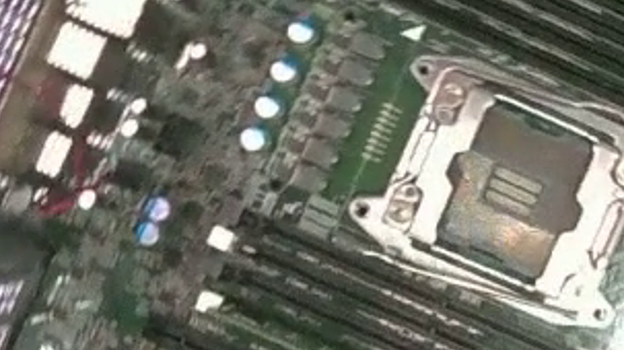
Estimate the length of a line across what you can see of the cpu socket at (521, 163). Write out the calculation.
Real size ≈ 7.8 cm
Edges: (476, 289), (548, 92)
Size in pixels = √((548 − 476)² + (289 − 92)²) = 210 px
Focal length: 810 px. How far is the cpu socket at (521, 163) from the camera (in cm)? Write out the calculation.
Depth = focal length × real size ÷ size in pixels = 810 × 7.8 ÷ 210 = 30.1 cm
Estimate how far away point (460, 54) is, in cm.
30.0
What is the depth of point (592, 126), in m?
0.301
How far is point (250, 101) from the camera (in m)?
0.298
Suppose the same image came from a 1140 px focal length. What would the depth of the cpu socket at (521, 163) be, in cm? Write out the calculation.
Depth = focal length × real size ÷ size in pixels = 1140 × 7.8 ÷ 210 = 42.3 cm
